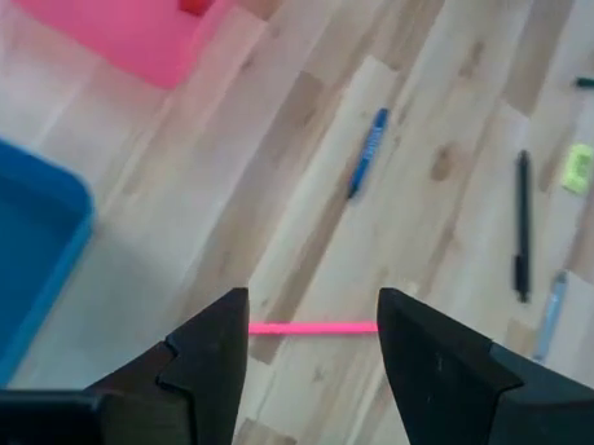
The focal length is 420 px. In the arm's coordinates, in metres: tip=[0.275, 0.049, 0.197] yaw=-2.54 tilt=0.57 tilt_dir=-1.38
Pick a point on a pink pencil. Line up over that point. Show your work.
Pink pencil: at (260, 327)
Where the gripper would land: (226, 309)
Gap right in the picture ≈ 0.026 m
Gap up in the picture ≈ -0.013 m
Picture right, in the arm's axes = (cos(yaw), sin(yaw)) = (cos(-2.54), sin(-2.54)) = (-0.824, -0.566)
Picture up, in the arm's axes = (-sin(yaw), cos(yaw)) = (0.566, -0.824)
Move = gap right × picture right + gap up × picture up = 0.026 × (-0.824, -0.566) + (-0.013) × (0.566, -0.824) = (-0.029, -0.004) m
Target = tip + move = (0.275, 0.049) + (-0.029, -0.004) = (0.246, 0.045) m
Distance to move = √((-0.029)² + (-0.004)²) = 0.029 m
Lined up to begin with (within 0.02 m)? 0.029 ≥ 0.02, so no
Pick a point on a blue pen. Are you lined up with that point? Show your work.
Blue pen: at (378, 128)
Where the gripper would land: (226, 309)
Gap right in the picture ≈ 0.128 m
Gap up in the picture ≈ 0.157 m
Picture right, in the arm's axes = (cos(yaw), sin(yaw)) = (cos(-2.54), sin(-2.54)) = (-0.824, -0.566)
Picture up, in the arm's axes = (-sin(yaw), cos(yaw)) = (0.566, -0.824)
Move = gap right × picture right + gap up × picture up = 0.128 × (-0.824, -0.566) + 0.157 × (0.566, -0.824) = (-0.017, -0.202) m
Target = tip + move = (0.275, 0.049) + (-0.017, -0.202) = (0.258, -0.153) m
Distance to move = √((-0.017)² + (-0.202)²) = 0.203 m
Lined up (within 0.02 m)? 0.203 ≥ 0.02, so no
